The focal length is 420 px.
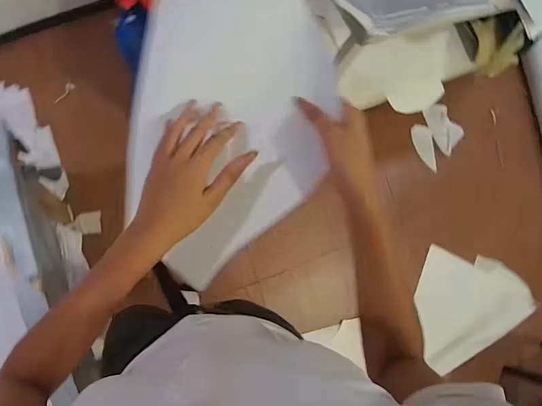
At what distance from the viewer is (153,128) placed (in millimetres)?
458

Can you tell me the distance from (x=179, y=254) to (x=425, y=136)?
1423mm

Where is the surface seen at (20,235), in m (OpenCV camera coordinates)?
(-0.422, 0.067, 0.620)

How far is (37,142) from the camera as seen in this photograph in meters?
1.286

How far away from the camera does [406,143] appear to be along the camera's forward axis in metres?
1.617

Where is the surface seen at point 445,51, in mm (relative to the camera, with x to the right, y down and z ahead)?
(640, -482, 1299)

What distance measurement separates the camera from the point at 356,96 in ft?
3.905

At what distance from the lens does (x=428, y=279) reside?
1.527 m

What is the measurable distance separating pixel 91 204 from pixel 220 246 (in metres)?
0.991

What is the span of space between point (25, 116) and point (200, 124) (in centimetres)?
115.4

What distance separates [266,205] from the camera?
46.0cm

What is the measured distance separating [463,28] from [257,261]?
1103 millimetres

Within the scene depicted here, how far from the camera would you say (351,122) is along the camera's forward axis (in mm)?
427

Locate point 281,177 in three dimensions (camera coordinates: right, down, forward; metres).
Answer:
(0.011, -0.027, 0.454)

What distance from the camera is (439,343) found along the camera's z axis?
153.8 centimetres

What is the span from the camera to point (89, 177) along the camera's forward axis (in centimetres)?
131.5
